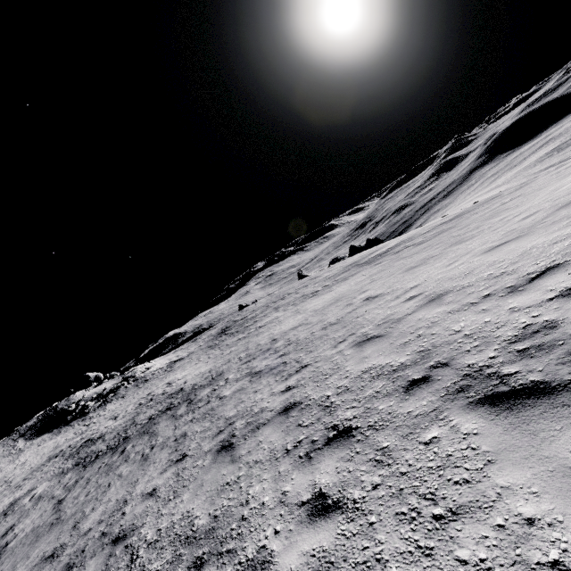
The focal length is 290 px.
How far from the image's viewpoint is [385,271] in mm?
14273

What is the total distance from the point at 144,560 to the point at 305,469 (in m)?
3.16

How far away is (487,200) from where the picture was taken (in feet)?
58.1

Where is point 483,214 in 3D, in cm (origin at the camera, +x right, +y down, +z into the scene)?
(936, -336, 1352)

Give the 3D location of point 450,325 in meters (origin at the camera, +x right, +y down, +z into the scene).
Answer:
(2.82, 0.68, 4.90)

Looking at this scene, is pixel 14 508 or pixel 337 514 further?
pixel 14 508

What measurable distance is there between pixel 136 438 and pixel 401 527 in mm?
15818

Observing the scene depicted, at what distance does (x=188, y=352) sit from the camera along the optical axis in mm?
44875

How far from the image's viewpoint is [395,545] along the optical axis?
226 centimetres

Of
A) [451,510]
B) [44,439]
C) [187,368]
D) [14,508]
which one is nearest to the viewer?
[451,510]

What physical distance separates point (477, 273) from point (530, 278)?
5.63 ft

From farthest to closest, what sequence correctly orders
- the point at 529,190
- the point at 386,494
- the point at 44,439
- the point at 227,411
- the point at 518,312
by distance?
the point at 44,439, the point at 529,190, the point at 227,411, the point at 518,312, the point at 386,494

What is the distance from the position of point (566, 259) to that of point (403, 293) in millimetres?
4258

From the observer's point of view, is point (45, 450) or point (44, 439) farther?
point (44, 439)

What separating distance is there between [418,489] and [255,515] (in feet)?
7.69

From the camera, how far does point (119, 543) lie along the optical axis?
5.61 meters

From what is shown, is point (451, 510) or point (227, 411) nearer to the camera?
point (451, 510)

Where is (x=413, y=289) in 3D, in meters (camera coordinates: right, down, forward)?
(3.76, 0.12, 8.38)

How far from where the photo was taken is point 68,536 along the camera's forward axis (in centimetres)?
798

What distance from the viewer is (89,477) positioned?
42.5ft

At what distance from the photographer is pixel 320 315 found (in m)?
13.8

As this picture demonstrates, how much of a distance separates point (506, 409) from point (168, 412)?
16.3 metres

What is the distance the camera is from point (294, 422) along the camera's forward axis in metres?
5.40
